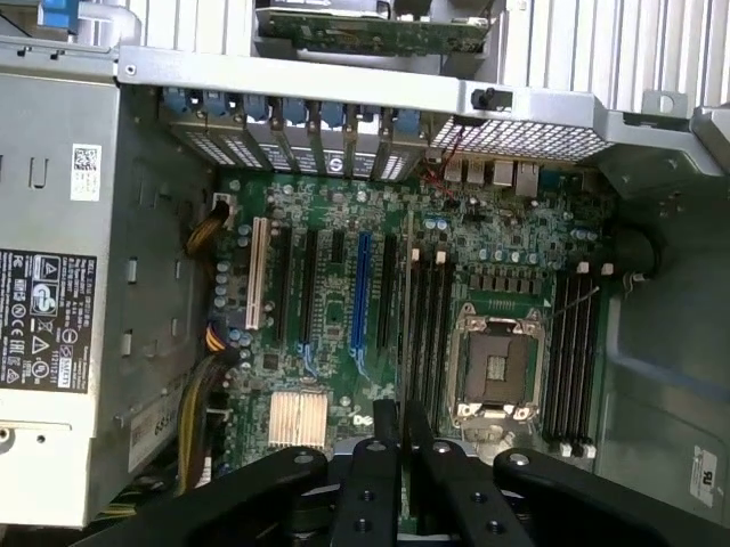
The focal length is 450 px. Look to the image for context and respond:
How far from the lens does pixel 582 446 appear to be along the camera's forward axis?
0.356m

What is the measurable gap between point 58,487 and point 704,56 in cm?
57.0

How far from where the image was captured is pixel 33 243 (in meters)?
0.204

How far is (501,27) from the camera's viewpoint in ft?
1.254

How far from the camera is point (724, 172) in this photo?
0.236 metres

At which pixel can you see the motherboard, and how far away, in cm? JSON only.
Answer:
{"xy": [330, 217], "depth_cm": 35.8}

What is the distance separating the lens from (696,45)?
15.59 inches

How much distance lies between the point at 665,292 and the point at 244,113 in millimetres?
304

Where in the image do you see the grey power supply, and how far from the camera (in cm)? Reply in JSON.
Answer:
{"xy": [56, 285], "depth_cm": 20.5}

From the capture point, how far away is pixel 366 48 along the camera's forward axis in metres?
0.339

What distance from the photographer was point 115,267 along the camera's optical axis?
21.5cm

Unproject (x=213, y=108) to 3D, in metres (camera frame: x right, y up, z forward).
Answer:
(-0.079, 0.089, 0.234)

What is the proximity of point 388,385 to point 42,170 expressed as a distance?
0.268 m

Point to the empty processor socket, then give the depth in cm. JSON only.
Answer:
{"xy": [493, 367], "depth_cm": 36.6}

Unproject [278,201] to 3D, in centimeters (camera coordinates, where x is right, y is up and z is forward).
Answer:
(-6.8, 6.1, 35.6)

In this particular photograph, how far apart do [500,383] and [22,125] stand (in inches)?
13.75

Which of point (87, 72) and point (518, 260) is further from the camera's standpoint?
point (518, 260)

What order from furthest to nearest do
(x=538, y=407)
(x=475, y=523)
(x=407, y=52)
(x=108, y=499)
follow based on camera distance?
(x=538, y=407), (x=407, y=52), (x=108, y=499), (x=475, y=523)

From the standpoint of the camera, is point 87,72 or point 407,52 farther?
point 407,52

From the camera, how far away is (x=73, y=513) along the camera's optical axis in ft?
0.696

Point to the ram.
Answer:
(408,308)
